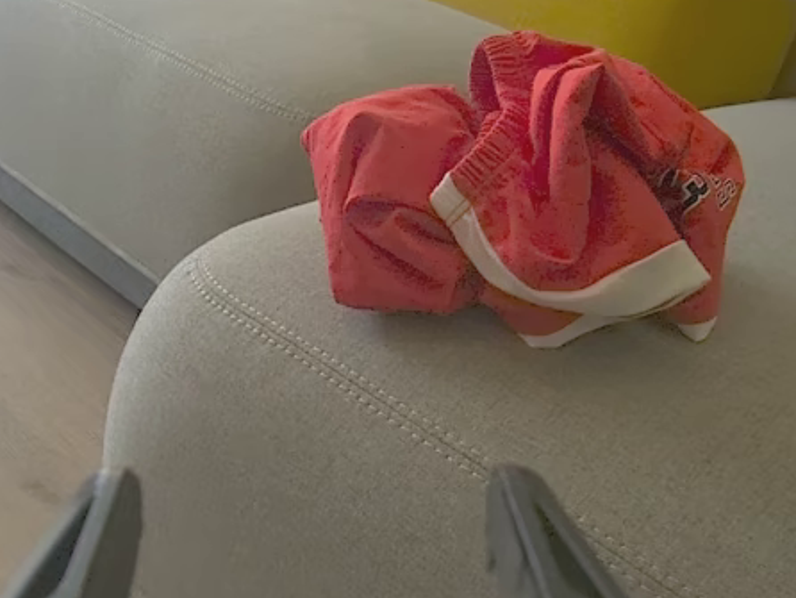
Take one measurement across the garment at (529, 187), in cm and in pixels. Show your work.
Physical size ≈ 21.3 cm
Edges: (304, 140), (727, 229)
Size in pixels = √((727 - 304)² + (229 - 140)²) = 432 px
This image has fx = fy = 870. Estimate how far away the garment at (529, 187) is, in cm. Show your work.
Depth = focal length · physical size / size in pixels = 870 · 21.3 / 432 = 42.9 cm
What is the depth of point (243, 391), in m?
0.459
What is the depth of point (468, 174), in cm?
40.0
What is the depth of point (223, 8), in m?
0.919
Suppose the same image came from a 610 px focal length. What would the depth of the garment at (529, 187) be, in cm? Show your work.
Depth = focal length · physical size / size in pixels = 610 · 21.3 / 432 = 30.1 cm
